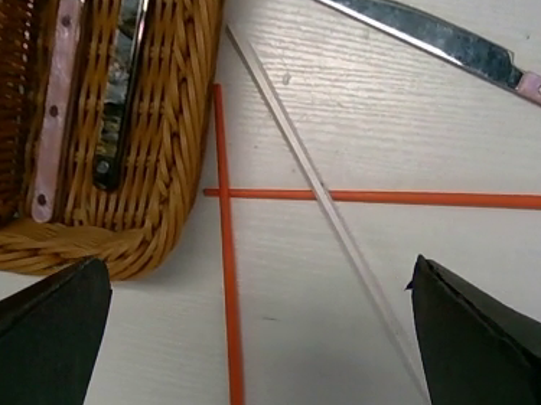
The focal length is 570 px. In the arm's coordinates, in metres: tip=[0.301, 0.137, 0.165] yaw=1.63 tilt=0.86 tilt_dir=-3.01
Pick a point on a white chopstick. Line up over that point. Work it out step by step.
White chopstick: pixel (316, 185)
Spot straight below the gripper: (296, 231)
Offset right in the picture ~ 0.010 m
Offset up in the picture ~ 0.024 m
Picture right, in the arm's axes = (cos(yaw), sin(yaw)) = (cos(1.63), sin(1.63)) = (-0.059, 0.998)
Picture up, in the arm's axes = (-sin(yaw), cos(yaw)) = (-0.998, -0.059)
Move = offset right * picture right + offset up * picture up = 0.010 * (-0.059, 0.998) + 0.024 * (-0.998, -0.059) = (-0.025, 0.009) m
Goal = tip + move = (0.301, 0.137) + (-0.025, 0.009) = (0.276, 0.146) m
Distance to move = sqrt((-0.025)**2 + 0.009**2) = 0.027 m
Lined up already (within 0.02 m)? 0.027 >= 0.02, so no
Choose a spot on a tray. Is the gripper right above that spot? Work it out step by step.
Tray: pixel (168, 186)
Spot straight below the gripper: (296, 231)
Offset right in the picture ~ -0.053 m
Offset up in the picture ~ 0.023 m
Picture right, in the arm's axes = (cos(yaw), sin(yaw)) = (cos(1.63), sin(1.63)) = (-0.059, 0.998)
Picture up, in the arm's axes = (-sin(yaw), cos(yaw)) = (-0.998, -0.059)
Move = offset right * picture right + offset up * picture up = -0.053 * (-0.059, 0.998) + 0.023 * (-0.998, -0.059) = (-0.020, -0.054) m
Goal = tip + move = (0.301, 0.137) + (-0.020, -0.054) = (0.281, 0.083) m
Distance to move = sqrt((-0.020)**2 + (-0.054)**2) = 0.058 m
Lined up (within 0.02 m)? 0.058 >= 0.02, so no
